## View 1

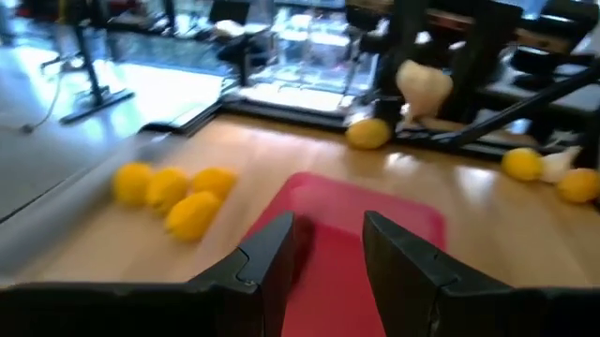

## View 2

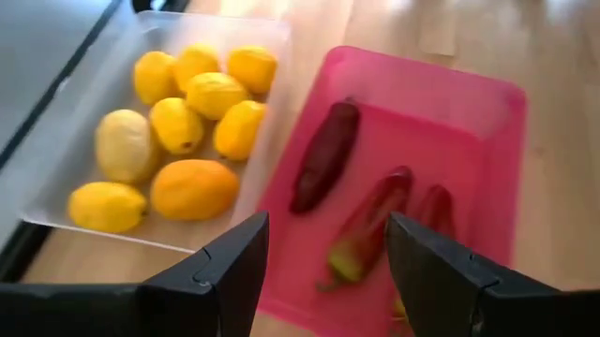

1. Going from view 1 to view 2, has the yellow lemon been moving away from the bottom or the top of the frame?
the bottom
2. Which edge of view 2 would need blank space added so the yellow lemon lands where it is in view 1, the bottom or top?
top
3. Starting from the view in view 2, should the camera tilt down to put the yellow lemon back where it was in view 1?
no
